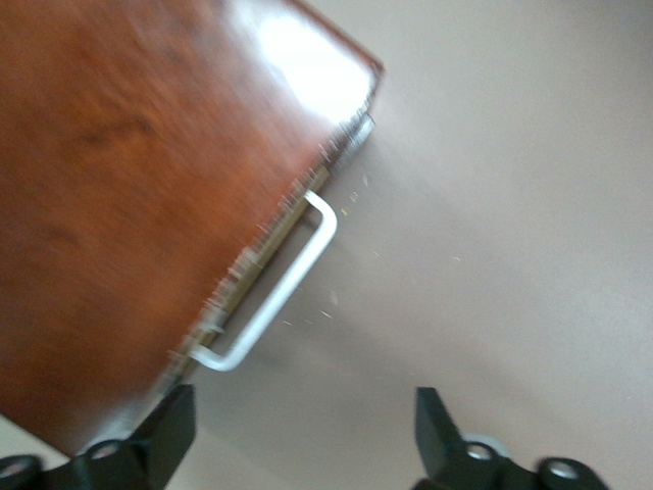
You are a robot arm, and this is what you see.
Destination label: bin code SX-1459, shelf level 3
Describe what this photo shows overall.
A glossy reddish-brown wooden piece with a pale bar handle on its rough edge sits over a plain grey-beige surface. Two black gripper fingers reach in from the bottom of the view. The picture is a little blurry, and a bright light reflects off the wood.
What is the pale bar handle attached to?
The edge of the brown wooden piece
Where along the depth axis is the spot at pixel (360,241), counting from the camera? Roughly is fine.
About 46 cm
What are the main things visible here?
Brown wooden piece, pale handle, black gripper fingers, plain surface
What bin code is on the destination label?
SX-1459
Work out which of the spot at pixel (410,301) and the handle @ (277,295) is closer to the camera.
The handle @ (277,295)
